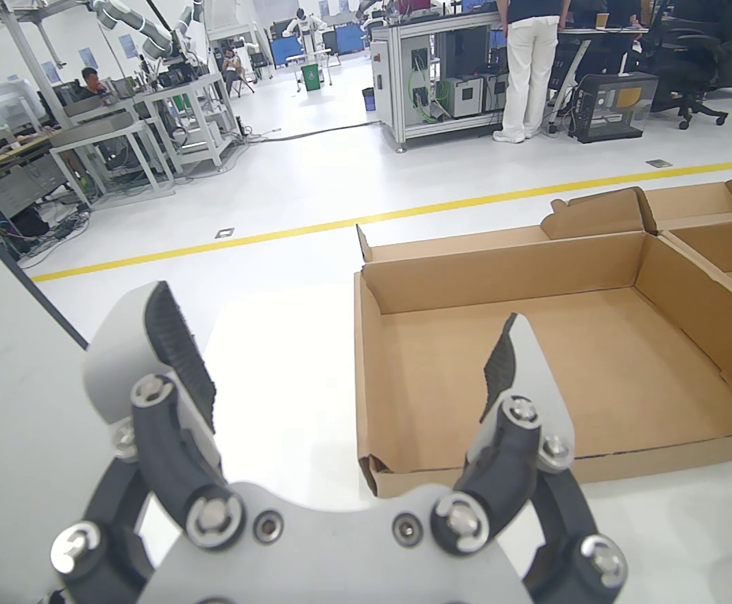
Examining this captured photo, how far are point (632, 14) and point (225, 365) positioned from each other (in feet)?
12.105

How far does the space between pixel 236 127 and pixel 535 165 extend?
356.6 cm

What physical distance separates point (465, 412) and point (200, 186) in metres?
3.538

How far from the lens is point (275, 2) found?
16.103ft

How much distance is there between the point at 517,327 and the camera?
11.3cm

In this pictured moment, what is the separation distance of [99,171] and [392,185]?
3358 mm

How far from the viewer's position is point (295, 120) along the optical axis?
14.218 feet

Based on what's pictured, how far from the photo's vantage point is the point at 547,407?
9.0 centimetres

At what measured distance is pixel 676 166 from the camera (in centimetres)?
225.0

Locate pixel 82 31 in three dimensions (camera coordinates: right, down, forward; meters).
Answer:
(-3.530, -3.397, 3.472)

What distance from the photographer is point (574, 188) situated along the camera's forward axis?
215.7cm

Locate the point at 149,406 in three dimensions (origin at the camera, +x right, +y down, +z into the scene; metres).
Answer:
(-0.051, 0.025, 0.071)

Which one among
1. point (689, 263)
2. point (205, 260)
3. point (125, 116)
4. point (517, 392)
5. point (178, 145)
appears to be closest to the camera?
point (517, 392)

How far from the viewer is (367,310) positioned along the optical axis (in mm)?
338

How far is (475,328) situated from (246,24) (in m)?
6.546

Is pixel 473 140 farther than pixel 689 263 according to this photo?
Yes

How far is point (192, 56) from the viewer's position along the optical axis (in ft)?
11.091

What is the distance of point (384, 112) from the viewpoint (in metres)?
3.075

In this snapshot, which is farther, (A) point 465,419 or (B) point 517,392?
(A) point 465,419

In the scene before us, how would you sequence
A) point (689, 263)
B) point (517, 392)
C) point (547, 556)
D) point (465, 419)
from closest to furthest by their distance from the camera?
point (547, 556)
point (517, 392)
point (465, 419)
point (689, 263)

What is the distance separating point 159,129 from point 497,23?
329.6cm

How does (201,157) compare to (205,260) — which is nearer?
(205,260)

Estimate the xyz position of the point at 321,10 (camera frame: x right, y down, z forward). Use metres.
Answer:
(-0.681, -4.535, 4.825)
